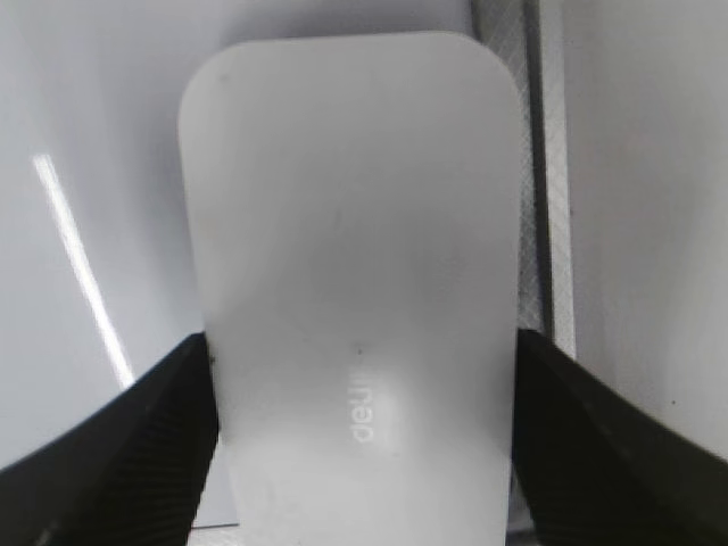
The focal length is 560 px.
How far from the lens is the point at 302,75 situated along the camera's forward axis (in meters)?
0.094

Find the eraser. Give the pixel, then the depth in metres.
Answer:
(353, 226), 0.101 metres

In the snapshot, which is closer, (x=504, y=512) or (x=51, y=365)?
(x=504, y=512)

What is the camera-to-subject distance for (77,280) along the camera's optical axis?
0.148 meters

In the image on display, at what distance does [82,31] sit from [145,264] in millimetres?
57

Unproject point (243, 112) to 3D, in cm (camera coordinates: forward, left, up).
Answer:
(9.6, 2.1, 2.4)

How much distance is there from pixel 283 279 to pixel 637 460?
0.209ft

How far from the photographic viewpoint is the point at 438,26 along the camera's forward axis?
12.2 cm

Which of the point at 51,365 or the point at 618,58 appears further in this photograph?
the point at 51,365

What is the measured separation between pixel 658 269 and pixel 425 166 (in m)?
0.082

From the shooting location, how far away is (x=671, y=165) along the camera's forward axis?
0.443 feet

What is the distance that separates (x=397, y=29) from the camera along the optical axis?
0.123 metres

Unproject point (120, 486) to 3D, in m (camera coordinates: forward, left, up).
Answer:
(0.071, 0.031, -0.029)

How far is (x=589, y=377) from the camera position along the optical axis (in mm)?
98

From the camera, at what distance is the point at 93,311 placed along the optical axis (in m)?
0.151

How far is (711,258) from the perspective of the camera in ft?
0.470

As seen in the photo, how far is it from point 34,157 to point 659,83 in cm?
14.9
